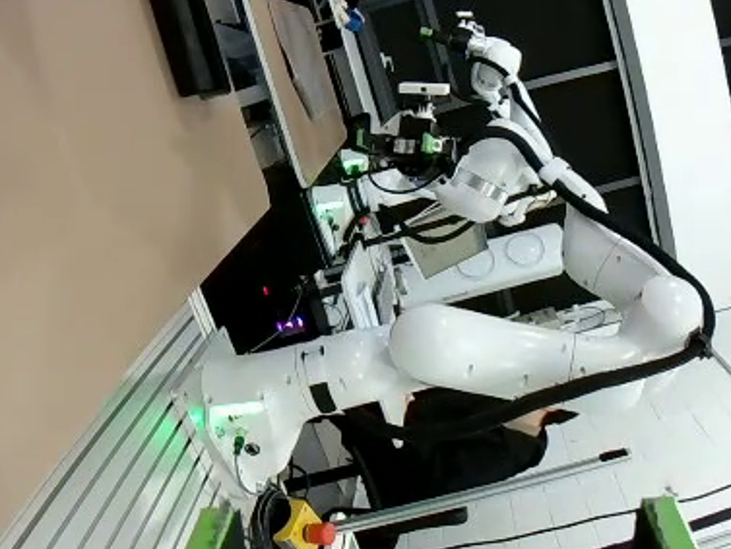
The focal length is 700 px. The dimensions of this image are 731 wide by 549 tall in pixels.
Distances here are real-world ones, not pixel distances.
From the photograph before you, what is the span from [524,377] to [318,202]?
49.66 inches

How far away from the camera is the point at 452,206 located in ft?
3.708

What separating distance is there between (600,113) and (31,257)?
474.0 centimetres

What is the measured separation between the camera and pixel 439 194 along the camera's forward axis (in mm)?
1120

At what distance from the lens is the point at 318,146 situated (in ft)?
7.512

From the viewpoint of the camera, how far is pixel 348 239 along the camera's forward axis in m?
2.134

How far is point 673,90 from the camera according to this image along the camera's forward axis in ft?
14.053

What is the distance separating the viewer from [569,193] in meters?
1.042

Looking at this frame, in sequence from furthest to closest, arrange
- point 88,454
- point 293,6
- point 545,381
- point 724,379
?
point 724,379 → point 293,6 → point 545,381 → point 88,454

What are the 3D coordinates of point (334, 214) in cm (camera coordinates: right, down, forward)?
(-9.4, -17.9, 209.2)

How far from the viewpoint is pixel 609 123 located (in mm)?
4676

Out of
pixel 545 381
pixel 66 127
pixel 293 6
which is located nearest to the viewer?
pixel 66 127

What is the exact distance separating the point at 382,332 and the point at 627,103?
4.238 meters

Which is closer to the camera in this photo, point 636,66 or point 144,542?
point 144,542

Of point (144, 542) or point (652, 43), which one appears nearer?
point (144, 542)

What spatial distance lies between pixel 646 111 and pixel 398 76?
5.617 feet

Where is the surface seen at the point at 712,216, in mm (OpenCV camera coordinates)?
(2443, -443, 4549)

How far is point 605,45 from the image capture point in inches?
176.88

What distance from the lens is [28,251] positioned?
0.450m

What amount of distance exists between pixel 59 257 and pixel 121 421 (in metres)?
0.331

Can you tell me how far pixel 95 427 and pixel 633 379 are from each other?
0.654 meters

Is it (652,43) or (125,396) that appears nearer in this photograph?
(125,396)

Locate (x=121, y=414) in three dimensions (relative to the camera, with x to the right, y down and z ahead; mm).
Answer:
(-283, 156, 766)
